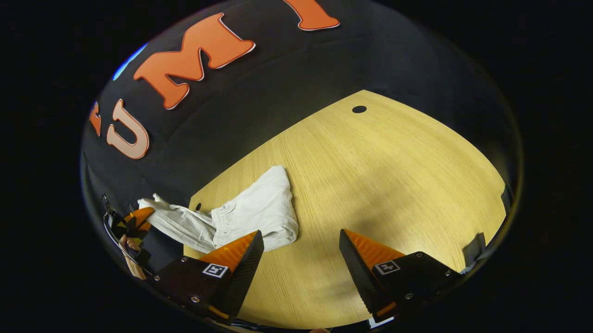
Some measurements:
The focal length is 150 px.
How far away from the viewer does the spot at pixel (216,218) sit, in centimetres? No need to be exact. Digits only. 41
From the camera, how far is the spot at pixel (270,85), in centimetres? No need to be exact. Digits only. 43
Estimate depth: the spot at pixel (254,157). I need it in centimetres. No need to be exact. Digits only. 63
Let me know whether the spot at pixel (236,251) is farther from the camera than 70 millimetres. yes
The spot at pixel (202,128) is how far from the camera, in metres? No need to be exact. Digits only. 0.47
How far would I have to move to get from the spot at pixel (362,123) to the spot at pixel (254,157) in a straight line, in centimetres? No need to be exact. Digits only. 46
